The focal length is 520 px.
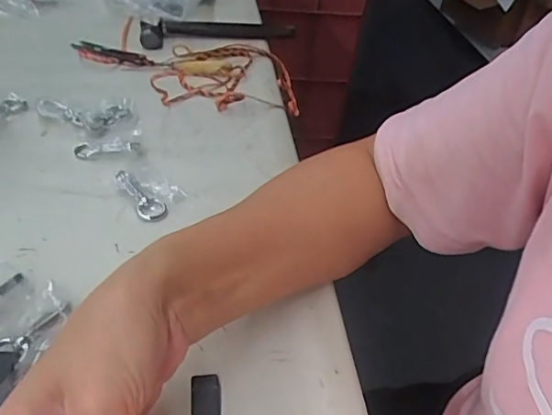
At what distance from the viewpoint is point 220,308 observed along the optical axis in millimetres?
288

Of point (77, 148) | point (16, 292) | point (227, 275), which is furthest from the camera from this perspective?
point (77, 148)

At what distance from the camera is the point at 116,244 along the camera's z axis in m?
0.38

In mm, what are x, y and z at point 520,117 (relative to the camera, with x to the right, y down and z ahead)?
(123, -45, 261)

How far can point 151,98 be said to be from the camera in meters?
0.53

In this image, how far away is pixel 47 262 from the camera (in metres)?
0.36

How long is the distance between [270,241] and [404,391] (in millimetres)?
278

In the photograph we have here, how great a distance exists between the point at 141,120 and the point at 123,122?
0.02 meters

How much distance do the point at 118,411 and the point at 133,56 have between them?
48.2 cm

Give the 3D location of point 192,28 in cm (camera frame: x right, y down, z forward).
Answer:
(-10.6, -22.6, 65.3)

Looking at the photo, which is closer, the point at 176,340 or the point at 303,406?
the point at 176,340

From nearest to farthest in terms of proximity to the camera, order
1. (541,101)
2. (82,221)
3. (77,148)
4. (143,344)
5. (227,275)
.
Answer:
(143,344), (541,101), (227,275), (82,221), (77,148)

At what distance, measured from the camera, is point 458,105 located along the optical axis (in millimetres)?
318

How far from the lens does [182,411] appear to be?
279 mm

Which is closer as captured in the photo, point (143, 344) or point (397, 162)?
point (143, 344)

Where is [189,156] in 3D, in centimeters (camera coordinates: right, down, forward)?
(-7.9, -4.6, 47.2)

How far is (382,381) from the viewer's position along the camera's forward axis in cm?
50.0

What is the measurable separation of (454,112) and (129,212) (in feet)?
0.80

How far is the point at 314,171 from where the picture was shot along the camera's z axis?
364 millimetres

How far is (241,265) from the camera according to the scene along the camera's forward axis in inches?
11.53

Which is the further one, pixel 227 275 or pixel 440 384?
pixel 440 384

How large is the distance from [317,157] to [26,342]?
0.22 m

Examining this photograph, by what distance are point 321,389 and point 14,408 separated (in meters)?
0.16
